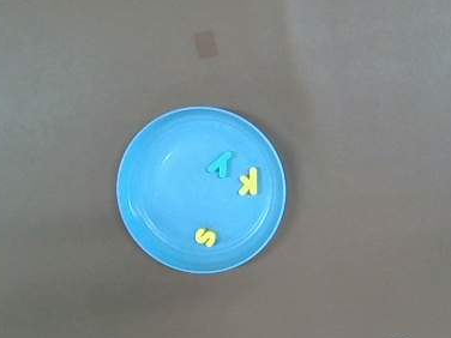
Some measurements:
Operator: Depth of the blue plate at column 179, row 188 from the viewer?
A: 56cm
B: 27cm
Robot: A
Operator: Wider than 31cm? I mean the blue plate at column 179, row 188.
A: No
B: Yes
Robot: A
